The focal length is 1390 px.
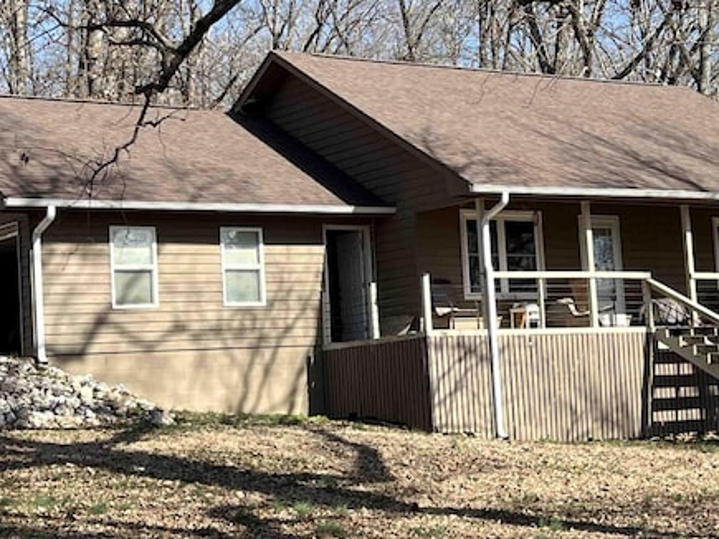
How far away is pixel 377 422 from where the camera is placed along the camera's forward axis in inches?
738

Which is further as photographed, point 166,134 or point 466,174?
point 166,134

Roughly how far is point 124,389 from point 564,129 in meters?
8.10

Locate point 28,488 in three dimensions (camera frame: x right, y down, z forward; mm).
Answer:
(-2915, 1932, 12434)

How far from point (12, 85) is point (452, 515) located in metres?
25.5

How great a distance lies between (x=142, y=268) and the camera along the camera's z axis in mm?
18817

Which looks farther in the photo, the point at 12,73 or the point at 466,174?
the point at 12,73

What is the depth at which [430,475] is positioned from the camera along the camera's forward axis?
14.0m

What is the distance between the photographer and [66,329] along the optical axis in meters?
18.2

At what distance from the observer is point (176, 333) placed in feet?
62.4

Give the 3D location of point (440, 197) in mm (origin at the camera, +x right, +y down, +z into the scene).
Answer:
(1109, -985, 18952)

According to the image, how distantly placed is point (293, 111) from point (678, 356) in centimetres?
736

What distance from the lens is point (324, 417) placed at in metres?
19.3

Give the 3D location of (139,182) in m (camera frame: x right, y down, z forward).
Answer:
(-2.95, -1.17, 18.74)

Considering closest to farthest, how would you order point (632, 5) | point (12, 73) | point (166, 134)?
1. point (632, 5)
2. point (166, 134)
3. point (12, 73)

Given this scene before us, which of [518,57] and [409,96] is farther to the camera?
[518,57]

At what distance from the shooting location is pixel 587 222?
19.1 metres

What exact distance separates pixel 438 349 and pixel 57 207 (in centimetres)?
512

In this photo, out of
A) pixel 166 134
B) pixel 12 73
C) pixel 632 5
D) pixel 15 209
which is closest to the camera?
pixel 632 5

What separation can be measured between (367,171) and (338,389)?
10.9ft

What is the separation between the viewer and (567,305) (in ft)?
66.5

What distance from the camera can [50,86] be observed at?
119ft

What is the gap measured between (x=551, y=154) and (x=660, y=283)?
286cm
